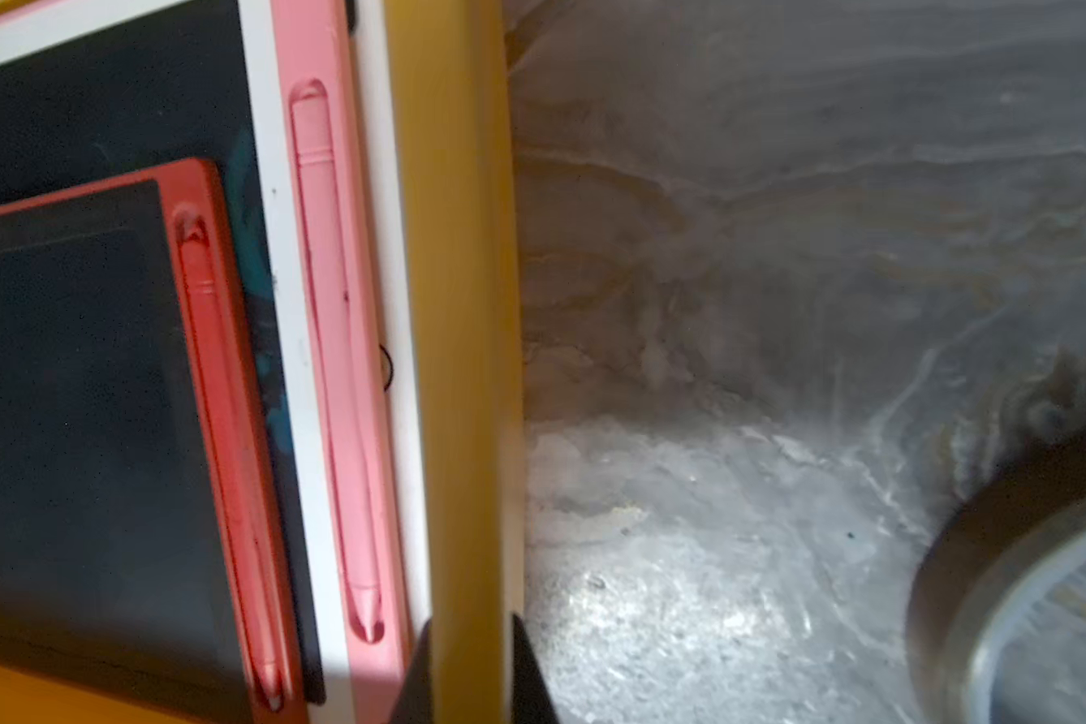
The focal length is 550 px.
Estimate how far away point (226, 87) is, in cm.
11.9
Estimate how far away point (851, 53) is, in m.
0.097
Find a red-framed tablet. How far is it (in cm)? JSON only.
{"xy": [24, 342], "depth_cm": 15.2}
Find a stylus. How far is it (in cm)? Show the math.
Position in the image: (257, 616)
Edge pixels: (187, 220), (274, 710)
Apparent span = √((274 − 187)² + (710 − 220)²) = 498 px
Actual span ≈ 11.3 cm
Distance = focal length × actual span / apparent span = 550 × 11.3 / 498 = 12.5 cm
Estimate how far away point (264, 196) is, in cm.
11.9
